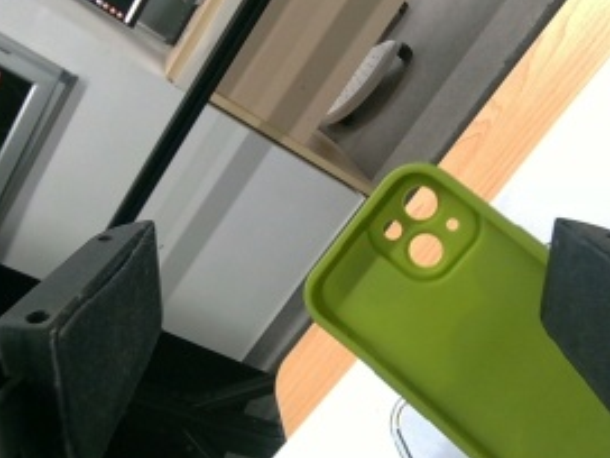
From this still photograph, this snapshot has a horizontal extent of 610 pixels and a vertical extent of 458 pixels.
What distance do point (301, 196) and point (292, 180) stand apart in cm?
6.0

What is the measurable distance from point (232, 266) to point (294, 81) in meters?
0.575

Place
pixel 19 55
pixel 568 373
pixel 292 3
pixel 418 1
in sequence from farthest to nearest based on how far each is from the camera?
pixel 418 1 > pixel 292 3 > pixel 19 55 > pixel 568 373

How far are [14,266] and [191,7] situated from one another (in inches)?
33.74

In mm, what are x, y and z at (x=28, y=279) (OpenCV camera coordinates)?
(-668, 121, 1163)

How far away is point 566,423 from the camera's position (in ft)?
0.583

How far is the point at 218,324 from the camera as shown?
1575 mm

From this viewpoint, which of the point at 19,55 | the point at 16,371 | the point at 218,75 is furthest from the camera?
the point at 19,55

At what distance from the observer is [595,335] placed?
86 millimetres

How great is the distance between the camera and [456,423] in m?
0.190

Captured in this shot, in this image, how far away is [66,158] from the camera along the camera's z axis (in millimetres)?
1203

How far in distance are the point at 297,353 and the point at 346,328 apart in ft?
0.859

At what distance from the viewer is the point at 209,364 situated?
1384 millimetres

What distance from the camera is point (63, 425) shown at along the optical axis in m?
0.066

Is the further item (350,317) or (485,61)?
(485,61)

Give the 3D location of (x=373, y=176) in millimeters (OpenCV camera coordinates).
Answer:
(234, -181, 1665)

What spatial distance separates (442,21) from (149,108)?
3.630 feet

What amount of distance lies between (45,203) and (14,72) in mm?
330

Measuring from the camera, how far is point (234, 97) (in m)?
1.277

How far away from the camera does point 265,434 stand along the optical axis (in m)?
1.333

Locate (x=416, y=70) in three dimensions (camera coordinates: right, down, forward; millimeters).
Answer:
(396, -565, 1723)

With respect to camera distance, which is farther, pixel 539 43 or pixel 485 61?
pixel 485 61

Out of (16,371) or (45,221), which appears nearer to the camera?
(16,371)
